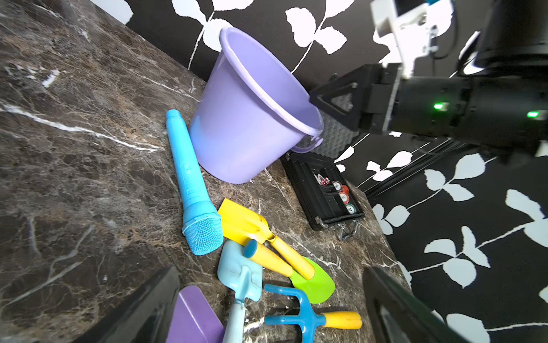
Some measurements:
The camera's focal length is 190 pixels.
Picture a shutter sliding up over the image from the bottom. Which gets covered first: the yellow scoop at x=244, y=224 or the purple scoop at x=197, y=326?
The purple scoop
If fog creeps into the image from the top edge, which of the purple scoop at x=197, y=326 or the yellow scoop at x=244, y=224 is swallowed first?
The yellow scoop
